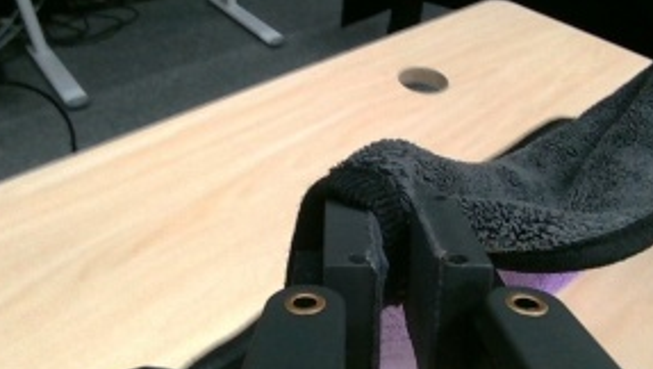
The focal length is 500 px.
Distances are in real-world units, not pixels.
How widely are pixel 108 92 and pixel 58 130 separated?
0.738 ft

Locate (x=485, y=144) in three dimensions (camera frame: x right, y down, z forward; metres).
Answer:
(0.136, -0.034, 0.417)

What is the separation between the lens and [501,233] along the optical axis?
11.3 cm

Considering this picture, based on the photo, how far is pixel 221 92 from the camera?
1729mm

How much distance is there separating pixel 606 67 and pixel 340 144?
329 mm

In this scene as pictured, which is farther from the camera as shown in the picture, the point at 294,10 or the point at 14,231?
the point at 294,10

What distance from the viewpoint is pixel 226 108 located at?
44.1 centimetres

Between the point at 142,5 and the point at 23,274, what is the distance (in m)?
2.164

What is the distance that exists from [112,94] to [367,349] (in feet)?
5.924

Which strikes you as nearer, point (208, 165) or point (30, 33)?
point (208, 165)

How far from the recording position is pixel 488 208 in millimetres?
119

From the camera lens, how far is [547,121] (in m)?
0.445

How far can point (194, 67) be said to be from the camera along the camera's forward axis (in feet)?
6.057

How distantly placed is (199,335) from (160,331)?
0.073 feet

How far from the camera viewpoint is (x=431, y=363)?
0.078 metres

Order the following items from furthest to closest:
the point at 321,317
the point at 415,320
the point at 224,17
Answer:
the point at 224,17, the point at 415,320, the point at 321,317

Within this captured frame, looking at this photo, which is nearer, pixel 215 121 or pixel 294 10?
pixel 215 121

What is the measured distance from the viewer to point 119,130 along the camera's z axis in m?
1.555

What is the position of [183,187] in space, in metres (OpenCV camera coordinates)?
(-0.104, 0.003, 0.364)

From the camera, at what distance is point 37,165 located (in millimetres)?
1443

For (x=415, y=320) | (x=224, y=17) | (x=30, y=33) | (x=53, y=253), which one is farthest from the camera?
(x=224, y=17)

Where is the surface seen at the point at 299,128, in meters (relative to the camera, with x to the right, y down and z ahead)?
(-0.023, -0.047, 0.422)

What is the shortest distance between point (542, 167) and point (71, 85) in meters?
1.792
